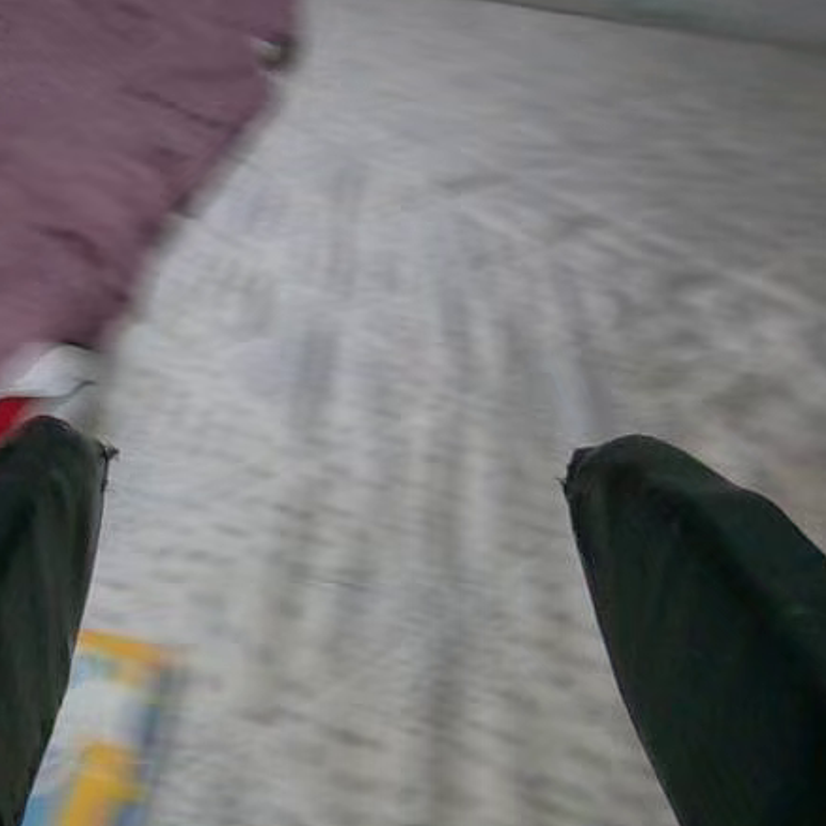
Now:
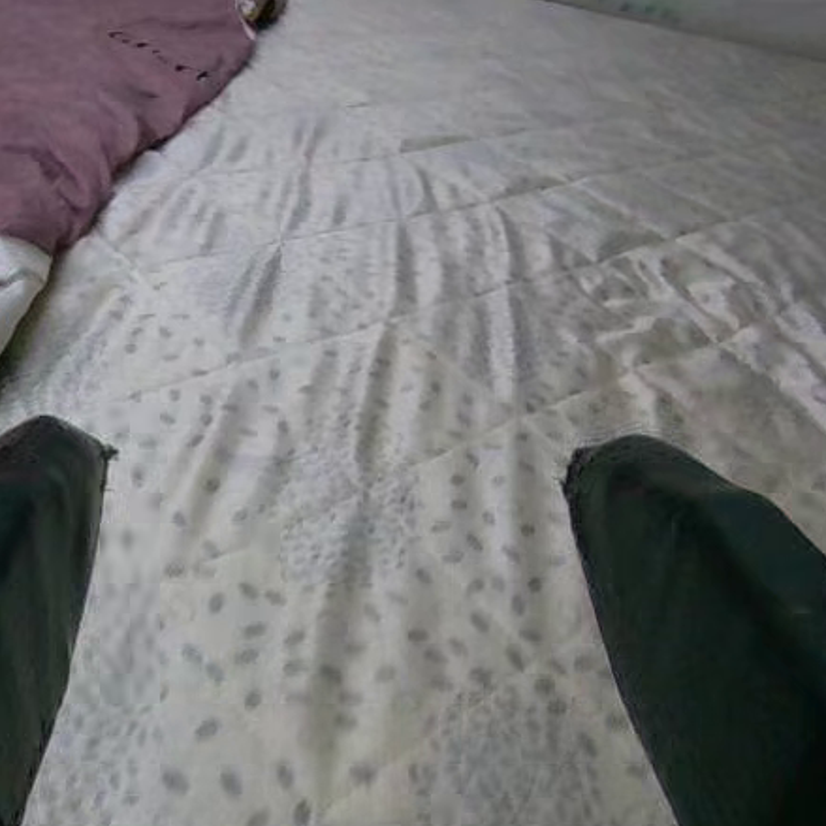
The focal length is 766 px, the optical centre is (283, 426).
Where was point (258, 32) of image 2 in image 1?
[278, 75]
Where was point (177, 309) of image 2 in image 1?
[238, 403]
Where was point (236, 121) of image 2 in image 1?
[270, 177]
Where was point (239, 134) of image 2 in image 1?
[276, 192]
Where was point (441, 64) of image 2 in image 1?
[468, 96]
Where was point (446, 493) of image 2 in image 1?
[545, 602]
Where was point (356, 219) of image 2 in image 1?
[407, 281]
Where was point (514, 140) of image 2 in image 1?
[555, 175]
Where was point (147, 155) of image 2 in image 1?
[185, 224]
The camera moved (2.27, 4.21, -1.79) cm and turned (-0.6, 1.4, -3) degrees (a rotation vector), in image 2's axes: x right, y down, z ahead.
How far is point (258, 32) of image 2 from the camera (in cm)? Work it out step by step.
In image 1: (278, 75)
Lens distortion: small
With the camera's turn undone = (278, 75) rotated by (0.6, -1.4, 3) degrees = (278, 65)
Shift in y = 65 - 32 = 33 px
Pixels from centre = 65 - 426 = -361 px
Depth = (focal length * move down - pixels from centre * move ahead) / shift = (766 * 4.21 - (-361) * (-1.79)) / 33 = (3224.86 - 646.19) / 33 = 2578.67 / 33 = 78.1 cm
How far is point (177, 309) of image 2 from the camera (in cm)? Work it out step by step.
In image 1: (238, 403)
Lens distortion: small
With the camera's turn undone = (238, 403) rotated by (0.6, -1.4, 3) degrees = (221, 392)
Shift in y = 392 - 309 = 83 px
Pixels from centre = 392 - 426 = -34 px
Depth = (focal length * move down - pixels from centre * move ahead) / shift = (766 * 4.21 - (-34) * (-1.79)) / 83 = (3224.86 - 60.86) / 83 = 3164 / 83 = 38.1 cm
